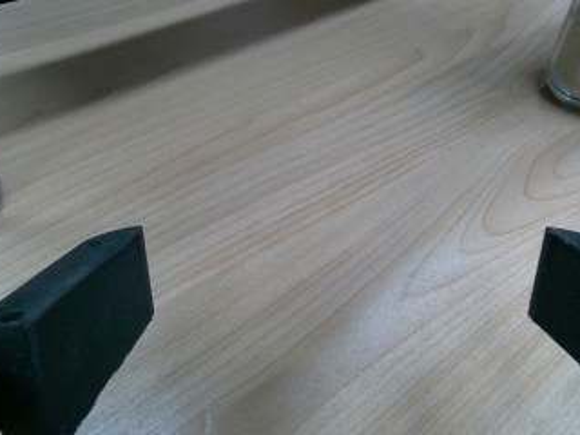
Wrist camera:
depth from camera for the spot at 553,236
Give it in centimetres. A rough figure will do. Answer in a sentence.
The camera sees the spot at 553,236 at a depth of 9 centimeters.
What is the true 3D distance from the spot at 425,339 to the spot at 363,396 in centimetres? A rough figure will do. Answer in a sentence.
The actual distance between the spot at 425,339 and the spot at 363,396 is close to 4 centimeters.
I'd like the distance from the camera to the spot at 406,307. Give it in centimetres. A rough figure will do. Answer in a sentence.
The spot at 406,307 has a depth from the camera of 19 centimeters.
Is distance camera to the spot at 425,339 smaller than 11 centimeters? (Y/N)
N
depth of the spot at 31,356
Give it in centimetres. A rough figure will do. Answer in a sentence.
The distance from the camera to the spot at 31,356 is 6 centimeters.
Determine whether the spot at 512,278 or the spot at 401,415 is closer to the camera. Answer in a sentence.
From the camera's viewpoint, the closer of the spot at 512,278 and the spot at 401,415 is the spot at 401,415.
